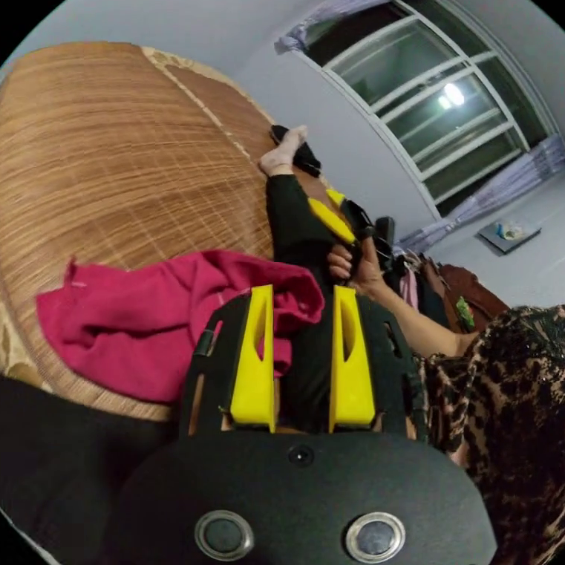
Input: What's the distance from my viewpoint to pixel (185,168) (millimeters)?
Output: Looks like 688 millimeters.
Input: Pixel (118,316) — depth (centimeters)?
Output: Pixel (118,316) sits about 28.2 centimeters away.
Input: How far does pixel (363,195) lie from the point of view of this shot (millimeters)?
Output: It's 3087 millimeters away.
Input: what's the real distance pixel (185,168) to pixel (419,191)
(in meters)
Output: Roughly 3.457 meters.
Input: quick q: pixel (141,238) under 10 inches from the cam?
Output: Nope
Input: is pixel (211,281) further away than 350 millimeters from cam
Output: Yep
